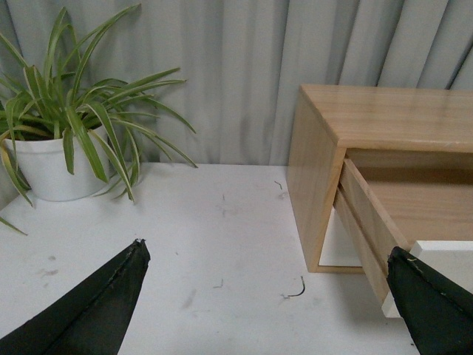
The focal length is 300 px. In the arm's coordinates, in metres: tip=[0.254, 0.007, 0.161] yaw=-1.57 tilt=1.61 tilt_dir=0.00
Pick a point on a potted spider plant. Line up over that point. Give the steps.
Potted spider plant: pixel (66, 140)
Spot straight below the gripper: below the picture
Error right in the picture ≈ -0.244 m
Error up in the picture ≈ 0.313 m
Picture right, in the arm's axes = (cos(yaw), sin(yaw)) = (cos(-1.57), sin(-1.57)) = (0.001, -1.000)
Picture up, in the arm's axes = (-sin(yaw), cos(yaw)) = (1.000, 0.001)
Move = error right × picture right + error up × picture up = -0.244 × (0.001, -1.000) + 0.313 × (1.000, 0.001) = (0.313, 0.244) m
Goal = tip + move = (0.254, 0.007) + (0.313, 0.244) = (0.567, 0.251) m
Distance to move = √(0.313² + 0.244²) = 0.397 m
Lined up before moving (within 0.02 m)? 0.397 ≥ 0.02, so no
